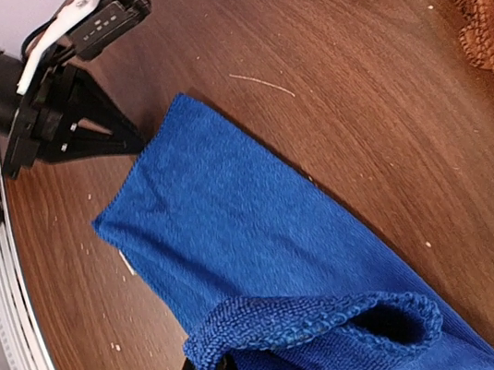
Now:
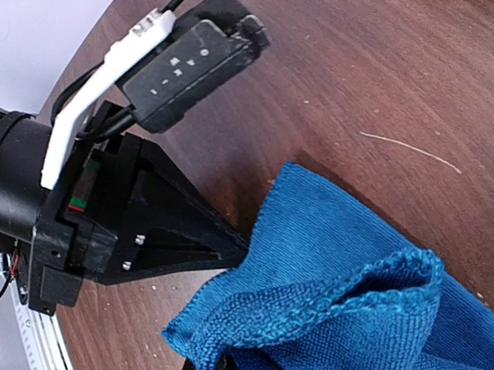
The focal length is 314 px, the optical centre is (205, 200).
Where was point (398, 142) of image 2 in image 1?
[253, 79]
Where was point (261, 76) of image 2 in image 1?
[172, 42]
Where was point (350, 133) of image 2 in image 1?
[222, 75]
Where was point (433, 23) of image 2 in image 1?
[293, 1]
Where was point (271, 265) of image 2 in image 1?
[164, 163]
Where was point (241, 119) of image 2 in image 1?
[155, 72]
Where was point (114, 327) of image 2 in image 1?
[59, 236]
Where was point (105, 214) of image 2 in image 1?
[55, 108]
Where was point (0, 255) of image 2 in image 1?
out of view
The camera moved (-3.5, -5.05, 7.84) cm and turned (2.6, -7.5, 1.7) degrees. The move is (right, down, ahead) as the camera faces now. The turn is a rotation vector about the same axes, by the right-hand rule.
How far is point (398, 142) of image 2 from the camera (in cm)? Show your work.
In image 1: (253, 79)
Lens distortion: too large to triangulate
Depth ≈ 13.2 cm
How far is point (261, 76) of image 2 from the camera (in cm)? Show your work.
In image 1: (172, 42)
Lens distortion: too large to triangulate
Depth ≈ 18.6 cm
